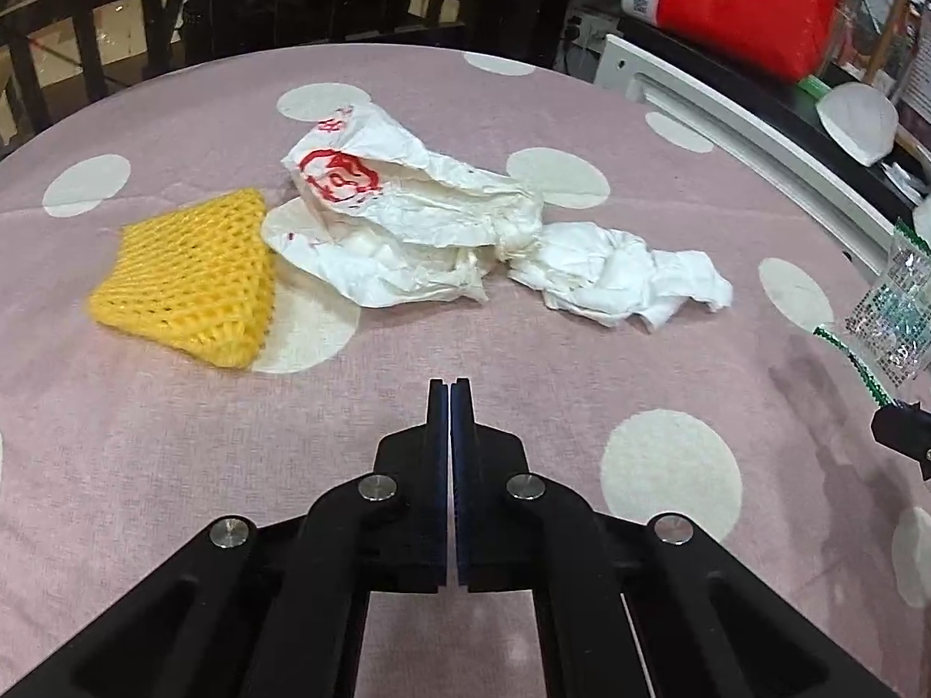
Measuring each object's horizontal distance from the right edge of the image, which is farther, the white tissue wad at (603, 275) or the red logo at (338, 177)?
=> the red logo
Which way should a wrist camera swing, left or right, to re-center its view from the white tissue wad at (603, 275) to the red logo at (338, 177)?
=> left
